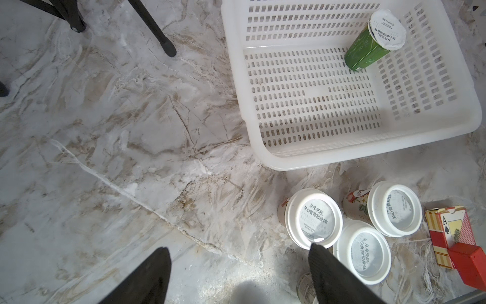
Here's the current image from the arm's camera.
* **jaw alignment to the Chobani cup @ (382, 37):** Right by 226 mm, then up by 126 mm.
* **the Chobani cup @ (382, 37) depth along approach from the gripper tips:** 261 mm.
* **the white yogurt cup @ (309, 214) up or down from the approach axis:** Down.
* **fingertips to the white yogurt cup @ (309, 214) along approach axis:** 99 mm.
